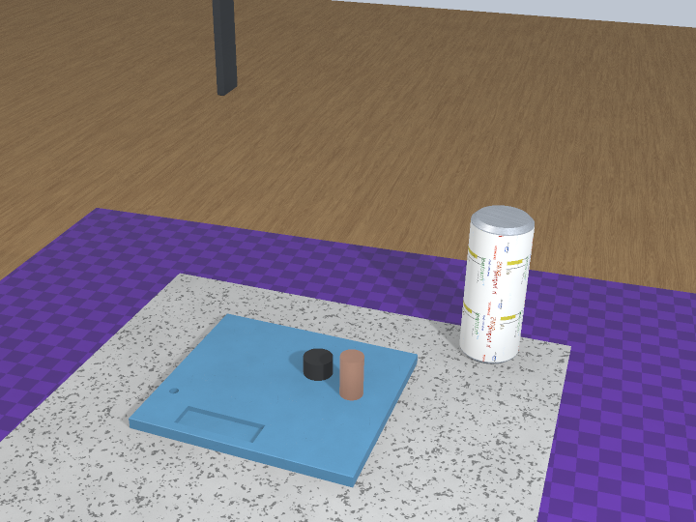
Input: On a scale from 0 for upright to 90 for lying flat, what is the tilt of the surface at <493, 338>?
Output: 0°.
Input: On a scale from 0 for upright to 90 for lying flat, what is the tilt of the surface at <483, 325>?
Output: 0°.
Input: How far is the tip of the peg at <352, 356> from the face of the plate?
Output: 1.4 inches.
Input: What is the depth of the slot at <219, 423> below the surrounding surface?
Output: 0.2 inches.
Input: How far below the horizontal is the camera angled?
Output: 28°.
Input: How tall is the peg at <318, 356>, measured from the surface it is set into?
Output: 0.6 inches.
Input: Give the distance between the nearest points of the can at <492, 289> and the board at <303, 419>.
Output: 1.7 inches.
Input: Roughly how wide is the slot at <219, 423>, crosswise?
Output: 0.9 inches.
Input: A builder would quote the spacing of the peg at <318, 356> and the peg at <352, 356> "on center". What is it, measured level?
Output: 1.6 inches.
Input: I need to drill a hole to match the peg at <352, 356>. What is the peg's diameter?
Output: 0.8 inches.
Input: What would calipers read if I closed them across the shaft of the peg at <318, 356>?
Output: 1.0 inches.
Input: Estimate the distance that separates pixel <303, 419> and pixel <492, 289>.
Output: 7.6 inches.
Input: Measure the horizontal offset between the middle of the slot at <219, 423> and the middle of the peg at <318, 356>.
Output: 4.0 inches.
